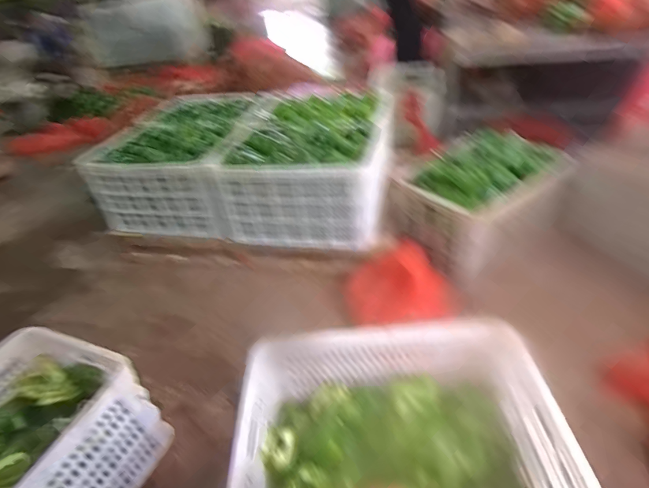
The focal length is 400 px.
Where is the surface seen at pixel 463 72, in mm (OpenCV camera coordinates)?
(755, -931, 2149)

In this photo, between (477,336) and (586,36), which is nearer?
(477,336)

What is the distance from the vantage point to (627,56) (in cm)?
157.5

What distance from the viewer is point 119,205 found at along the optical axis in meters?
1.393

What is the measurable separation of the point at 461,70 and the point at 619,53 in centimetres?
72.5

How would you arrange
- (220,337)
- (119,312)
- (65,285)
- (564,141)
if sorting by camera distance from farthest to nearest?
(564,141)
(65,285)
(119,312)
(220,337)

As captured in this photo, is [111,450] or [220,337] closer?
[111,450]

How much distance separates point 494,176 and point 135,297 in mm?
1291

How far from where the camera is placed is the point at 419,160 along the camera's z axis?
1.482 meters

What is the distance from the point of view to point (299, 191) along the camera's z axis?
46.34 inches

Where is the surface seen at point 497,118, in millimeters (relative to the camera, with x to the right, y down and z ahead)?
(867, -627, 1981)

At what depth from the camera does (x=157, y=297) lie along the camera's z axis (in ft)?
4.665

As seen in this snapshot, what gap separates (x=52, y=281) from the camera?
1.540 metres

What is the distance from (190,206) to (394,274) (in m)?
0.727

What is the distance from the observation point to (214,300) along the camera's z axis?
4.881 ft

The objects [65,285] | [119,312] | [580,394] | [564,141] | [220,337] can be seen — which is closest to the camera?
[580,394]

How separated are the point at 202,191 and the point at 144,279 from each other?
42.7 cm

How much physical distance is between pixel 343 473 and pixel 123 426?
1.518ft

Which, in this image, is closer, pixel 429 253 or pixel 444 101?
pixel 429 253

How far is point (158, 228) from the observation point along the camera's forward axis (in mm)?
1432

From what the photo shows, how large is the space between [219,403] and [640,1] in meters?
2.110

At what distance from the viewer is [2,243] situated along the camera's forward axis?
1.618 metres

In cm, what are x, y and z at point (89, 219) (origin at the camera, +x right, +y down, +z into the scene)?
(-95.6, -10.0, 161.0)
